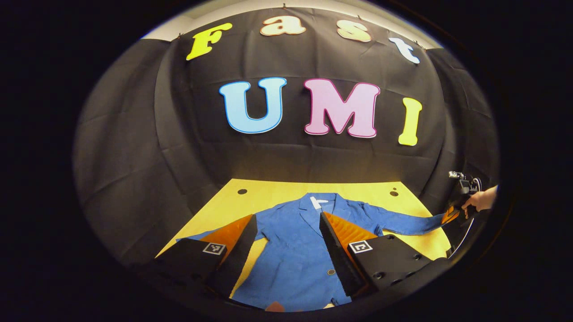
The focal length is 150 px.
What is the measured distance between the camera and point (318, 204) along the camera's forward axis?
0.571 m

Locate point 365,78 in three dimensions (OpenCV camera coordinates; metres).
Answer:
(0.332, -0.409, 0.422)

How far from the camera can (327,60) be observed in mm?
422

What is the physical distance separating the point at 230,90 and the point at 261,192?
57.8 centimetres

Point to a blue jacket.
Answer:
(295, 250)

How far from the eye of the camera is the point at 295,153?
0.673m

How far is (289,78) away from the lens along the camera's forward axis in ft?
1.619

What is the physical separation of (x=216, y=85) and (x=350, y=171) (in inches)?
32.32

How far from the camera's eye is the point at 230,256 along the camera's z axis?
0.223ft

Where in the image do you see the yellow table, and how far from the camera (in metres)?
(277, 190), 0.694 metres

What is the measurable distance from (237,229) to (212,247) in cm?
3.8

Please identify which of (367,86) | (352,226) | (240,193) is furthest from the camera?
(240,193)

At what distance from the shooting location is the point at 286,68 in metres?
0.468

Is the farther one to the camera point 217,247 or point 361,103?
point 361,103

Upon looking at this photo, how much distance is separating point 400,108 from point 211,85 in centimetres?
89.0

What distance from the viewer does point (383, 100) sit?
0.444 meters

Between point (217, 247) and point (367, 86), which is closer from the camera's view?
point (217, 247)

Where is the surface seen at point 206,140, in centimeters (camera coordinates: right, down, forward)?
(-44.0, -15.3, 69.5)

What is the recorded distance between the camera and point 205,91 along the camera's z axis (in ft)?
1.796
